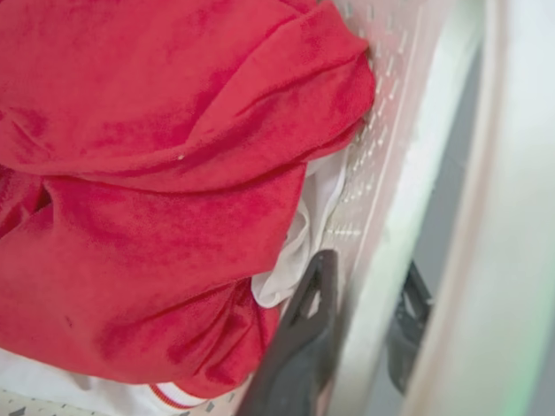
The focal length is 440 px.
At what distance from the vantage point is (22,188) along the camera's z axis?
0.654 feet

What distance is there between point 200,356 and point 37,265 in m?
0.072

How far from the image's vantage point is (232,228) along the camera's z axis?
18.9 cm

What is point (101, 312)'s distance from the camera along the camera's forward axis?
0.177 m

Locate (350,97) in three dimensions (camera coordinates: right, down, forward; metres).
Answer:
(0.032, -0.048, 0.190)

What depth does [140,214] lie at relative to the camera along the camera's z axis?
189 mm

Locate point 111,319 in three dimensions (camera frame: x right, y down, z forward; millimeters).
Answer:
(-63, 43, 177)

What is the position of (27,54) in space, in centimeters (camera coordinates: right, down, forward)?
(-10.0, -6.2, 19.9)

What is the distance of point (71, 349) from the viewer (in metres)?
0.187

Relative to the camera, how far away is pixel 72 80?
0.656ft

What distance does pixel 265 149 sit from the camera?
0.191 meters

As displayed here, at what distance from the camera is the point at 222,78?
194mm

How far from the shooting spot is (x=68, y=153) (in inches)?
7.43

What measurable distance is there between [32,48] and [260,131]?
9.8 cm

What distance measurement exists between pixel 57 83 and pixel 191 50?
0.056m

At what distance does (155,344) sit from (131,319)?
1.4cm
